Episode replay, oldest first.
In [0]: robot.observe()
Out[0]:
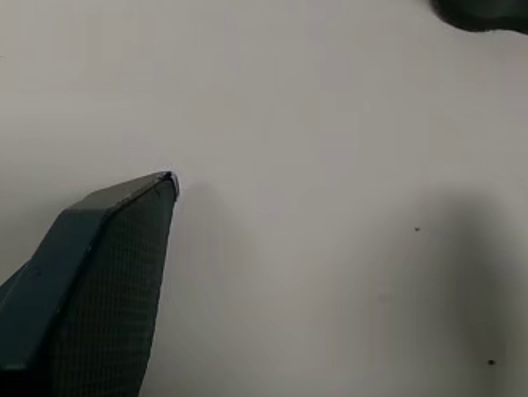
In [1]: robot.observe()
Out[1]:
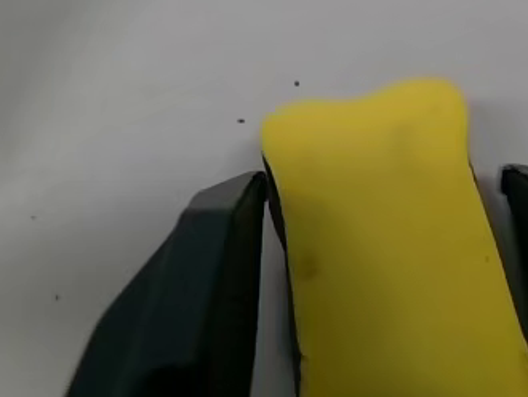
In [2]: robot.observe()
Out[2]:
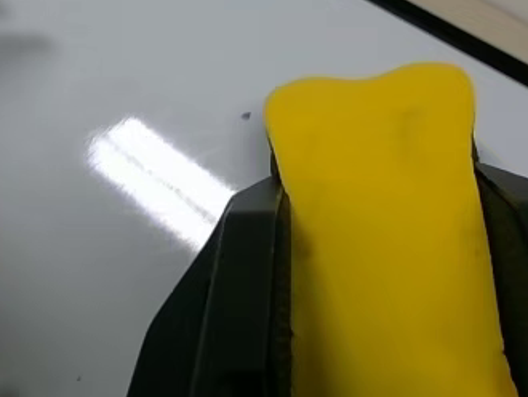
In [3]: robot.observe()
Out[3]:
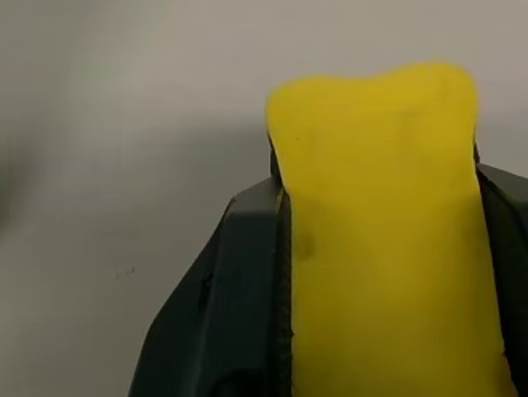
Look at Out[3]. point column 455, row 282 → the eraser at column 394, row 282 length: 0.8cm.
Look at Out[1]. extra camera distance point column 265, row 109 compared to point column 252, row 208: 2.3cm.
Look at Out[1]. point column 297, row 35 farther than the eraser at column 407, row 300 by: 4.1cm.
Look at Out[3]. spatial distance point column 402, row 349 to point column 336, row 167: 2.8cm.
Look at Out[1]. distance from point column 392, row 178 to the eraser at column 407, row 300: 2.0cm.
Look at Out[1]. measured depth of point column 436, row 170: 9.6cm.
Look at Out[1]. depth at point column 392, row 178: 9.6cm.
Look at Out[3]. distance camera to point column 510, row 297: 7.6cm.
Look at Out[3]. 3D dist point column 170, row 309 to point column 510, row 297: 4.0cm.
